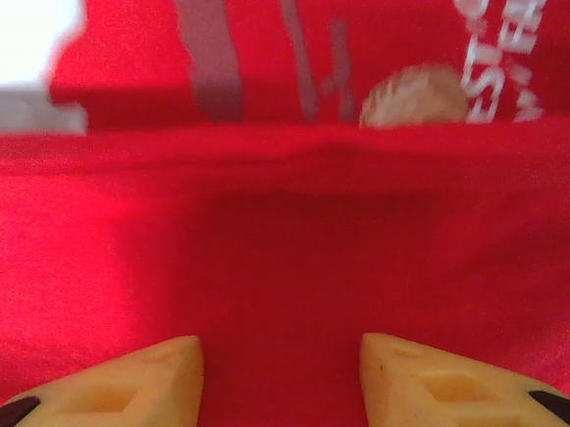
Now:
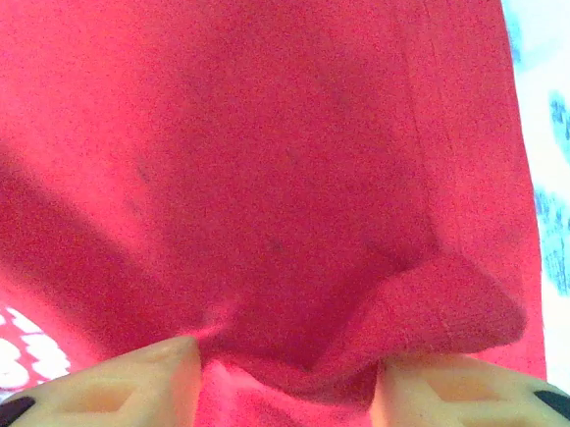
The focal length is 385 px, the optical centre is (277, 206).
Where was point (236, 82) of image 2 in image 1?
out of view
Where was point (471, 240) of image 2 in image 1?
out of view
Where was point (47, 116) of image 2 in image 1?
out of view
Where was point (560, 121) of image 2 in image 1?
out of view
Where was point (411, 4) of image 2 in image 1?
out of view
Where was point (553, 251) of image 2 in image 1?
out of view
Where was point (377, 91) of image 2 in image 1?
out of view
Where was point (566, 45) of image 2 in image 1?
out of view
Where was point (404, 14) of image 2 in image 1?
out of view
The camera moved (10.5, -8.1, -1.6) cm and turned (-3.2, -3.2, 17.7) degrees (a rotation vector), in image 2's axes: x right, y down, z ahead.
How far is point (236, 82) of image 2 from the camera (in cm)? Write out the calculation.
In image 1: out of view, so can't triangulate
Depth ≈ 9.0 cm
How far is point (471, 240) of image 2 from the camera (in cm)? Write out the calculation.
In image 1: out of view, so can't triangulate
Depth ≈ 9.4 cm
